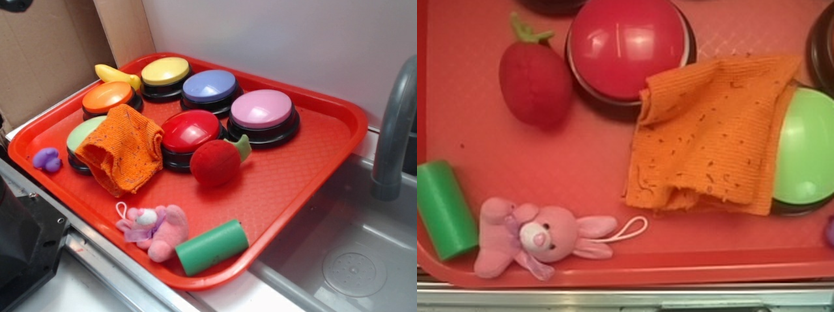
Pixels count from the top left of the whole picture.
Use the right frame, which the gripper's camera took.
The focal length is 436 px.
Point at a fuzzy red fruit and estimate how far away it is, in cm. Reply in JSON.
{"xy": [534, 83], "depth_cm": 24.6}
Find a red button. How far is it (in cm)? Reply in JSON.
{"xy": [628, 41], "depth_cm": 25.3}
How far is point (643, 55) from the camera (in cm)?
25.4
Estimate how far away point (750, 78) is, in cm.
26.2
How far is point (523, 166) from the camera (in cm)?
28.5
